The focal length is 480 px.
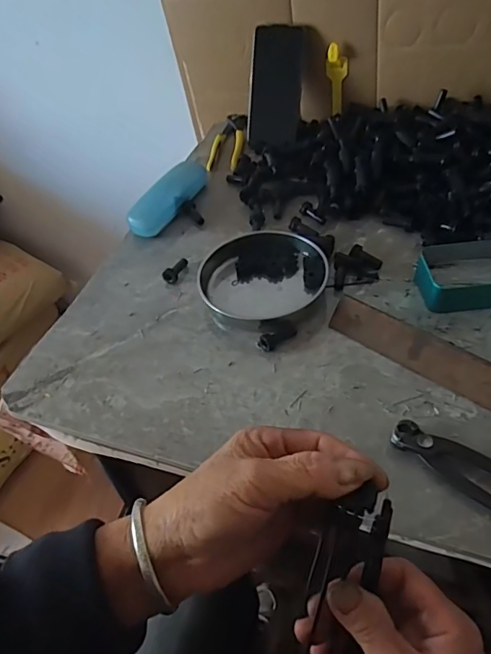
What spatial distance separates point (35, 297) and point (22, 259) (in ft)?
0.413

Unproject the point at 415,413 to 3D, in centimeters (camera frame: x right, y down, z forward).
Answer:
(15.1, 7.7, 43.0)

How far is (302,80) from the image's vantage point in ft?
2.459

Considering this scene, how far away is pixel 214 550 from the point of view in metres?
0.248

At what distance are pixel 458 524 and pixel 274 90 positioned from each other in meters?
0.664

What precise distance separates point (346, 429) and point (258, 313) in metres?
0.162

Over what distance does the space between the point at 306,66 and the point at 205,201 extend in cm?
26.7

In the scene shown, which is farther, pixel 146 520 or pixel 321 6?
pixel 321 6

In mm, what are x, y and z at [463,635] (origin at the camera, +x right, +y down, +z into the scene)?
(114, 161, 253)

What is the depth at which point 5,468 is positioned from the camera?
4.114 feet

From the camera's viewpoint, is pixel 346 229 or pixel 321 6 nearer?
pixel 346 229

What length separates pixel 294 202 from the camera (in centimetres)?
65.7

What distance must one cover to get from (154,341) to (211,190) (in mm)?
294

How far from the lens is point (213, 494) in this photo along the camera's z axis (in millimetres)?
248

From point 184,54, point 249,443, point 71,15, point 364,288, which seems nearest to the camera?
point 249,443

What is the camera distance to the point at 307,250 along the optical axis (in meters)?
0.560

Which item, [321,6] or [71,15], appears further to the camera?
[71,15]

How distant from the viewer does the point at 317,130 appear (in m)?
0.765

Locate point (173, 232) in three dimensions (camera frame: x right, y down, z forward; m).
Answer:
(-0.096, -0.126, 0.645)

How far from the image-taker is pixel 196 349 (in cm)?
50.4

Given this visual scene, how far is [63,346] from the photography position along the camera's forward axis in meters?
0.526

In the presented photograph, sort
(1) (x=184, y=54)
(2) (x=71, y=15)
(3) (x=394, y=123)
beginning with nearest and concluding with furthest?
(3) (x=394, y=123), (1) (x=184, y=54), (2) (x=71, y=15)

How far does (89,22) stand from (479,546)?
64.22 inches
